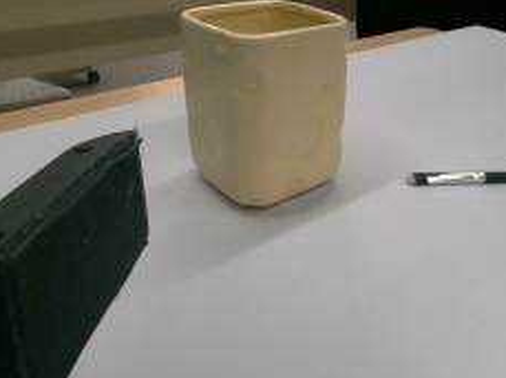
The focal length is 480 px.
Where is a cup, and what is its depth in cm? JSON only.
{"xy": [264, 60], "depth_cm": 25.2}
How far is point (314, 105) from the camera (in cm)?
28.6
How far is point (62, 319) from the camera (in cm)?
6.7
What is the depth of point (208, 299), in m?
0.23
